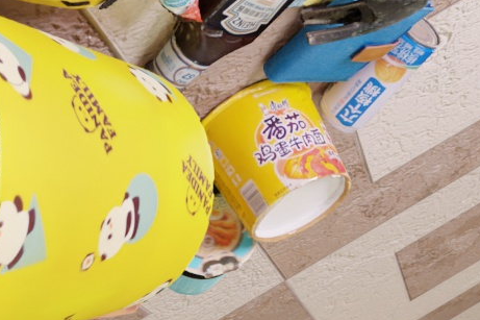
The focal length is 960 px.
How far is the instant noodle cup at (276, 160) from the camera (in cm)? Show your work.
Edges: (240, 90), (301, 230)
Actual size ≈ 14.8 cm
Apparent size = sqrt((301 - 240)^2 + (230 - 90)^2) = 153 px
Distance from the camera = focal length * actual size / apparent size = 960 * 14.8 / 153 = 92.9 cm
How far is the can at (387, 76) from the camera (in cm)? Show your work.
Edges: (325, 121), (440, 38)
Actual size ≈ 13.9 cm
Apparent size = sqrt((440 - 325)^2 + (121 - 38)^2) = 142 px
Distance from the camera = focal length * actual size / apparent size = 960 * 13.9 / 142 = 94.0 cm
